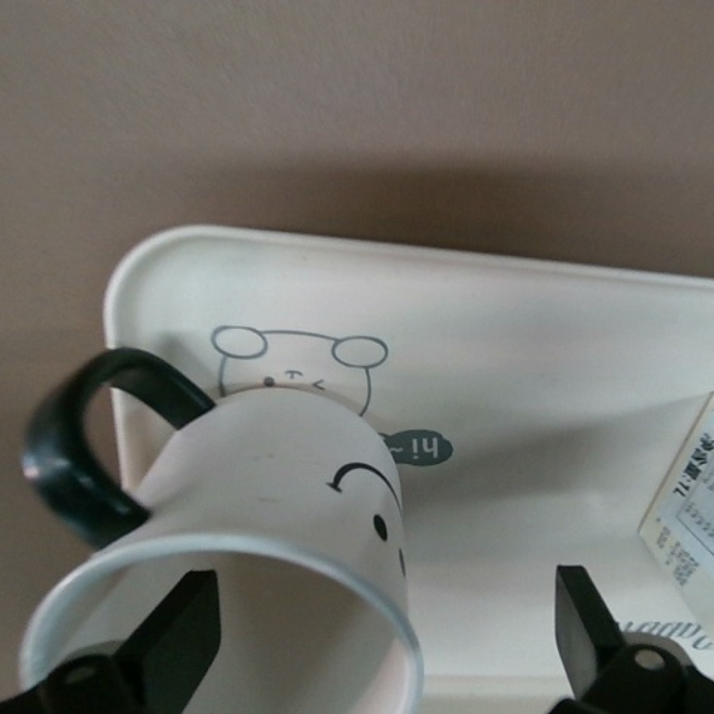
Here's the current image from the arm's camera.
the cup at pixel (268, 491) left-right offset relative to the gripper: left 30 mm
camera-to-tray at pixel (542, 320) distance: 205 mm
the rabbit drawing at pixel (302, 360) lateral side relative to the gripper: left
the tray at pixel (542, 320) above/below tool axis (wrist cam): up 74 mm
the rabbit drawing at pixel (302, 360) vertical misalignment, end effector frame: up 59 mm
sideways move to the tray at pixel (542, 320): right 51 mm
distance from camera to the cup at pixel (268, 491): 147 mm
